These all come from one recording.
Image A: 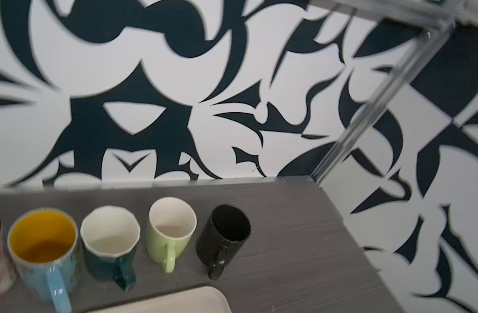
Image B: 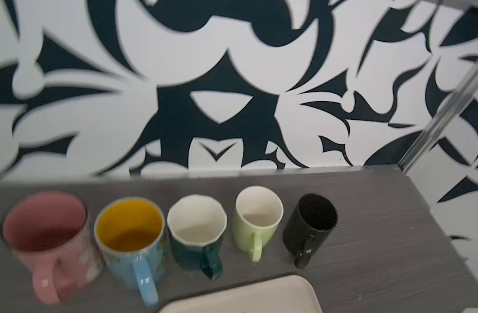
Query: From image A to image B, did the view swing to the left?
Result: yes
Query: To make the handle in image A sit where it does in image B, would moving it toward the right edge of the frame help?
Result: yes
